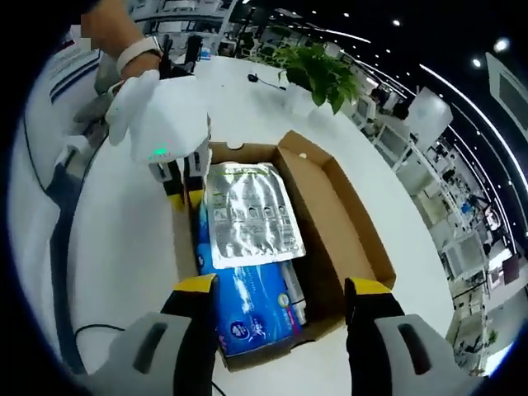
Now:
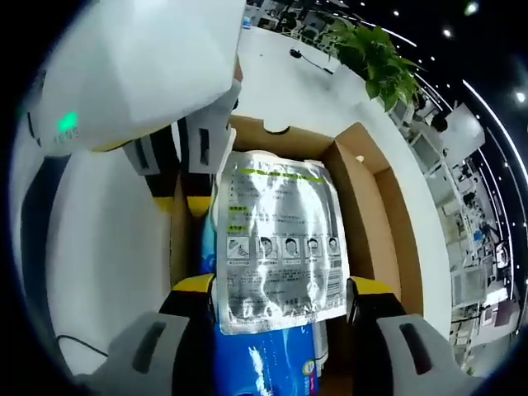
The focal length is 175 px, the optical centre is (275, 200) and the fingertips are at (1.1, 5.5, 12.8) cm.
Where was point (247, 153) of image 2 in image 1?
[220, 164]
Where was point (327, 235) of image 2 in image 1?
[277, 204]
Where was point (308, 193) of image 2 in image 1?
[262, 182]
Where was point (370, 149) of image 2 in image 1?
[309, 147]
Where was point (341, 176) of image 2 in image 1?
[285, 169]
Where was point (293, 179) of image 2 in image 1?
[250, 175]
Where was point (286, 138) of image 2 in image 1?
[243, 151]
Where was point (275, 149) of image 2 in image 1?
[237, 159]
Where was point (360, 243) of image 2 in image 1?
[303, 210]
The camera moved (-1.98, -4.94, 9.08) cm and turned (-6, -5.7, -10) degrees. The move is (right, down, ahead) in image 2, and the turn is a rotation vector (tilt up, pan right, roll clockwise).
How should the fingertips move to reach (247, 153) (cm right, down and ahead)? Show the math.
In image 1: (220, 164)
Lens distortion: too large to triangulate
Estimated depth ≈ 16.9 cm
Right of the camera ≈ -2.8 cm
Down from the camera ≈ -4.8 cm
From the fingertips = (right, down, depth) - fingertips = (-2.8, -4.8, 16.9) - (1.1, 5.5, 12.8) = (-3.9, -10.3, 4.1) cm
Between the fingers? no
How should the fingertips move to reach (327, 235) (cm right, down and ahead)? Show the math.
In image 1: (277, 204)
Lens distortion: small
Corrected for the turn = (277, 204) rotated by (6, 5.7, 10) degrees = (295, 188)
Disparity in y = 188 - 235 = -47 px
Pixels from centre = 188 - 200 = -12 px
Depth = (focal length × move down - pixels from centre × move ahead) / disparity = (175 × (-4.94) - (-12) × 9.08) / (-47) = (-864.5 - (-108.96)) / (-47) = -755.54 / (-47) = 16.1 cm
Right of the camera ≈ 5.1 cm
Down from the camera ≈ 3.4 cm
From the fingertips = (right, down, depth) - fingertips = (5.1, 3.4, 16.1) - (1.1, 5.5, 12.8) = (4.0, -2.1, 3.3) cm
Between the fingers? no
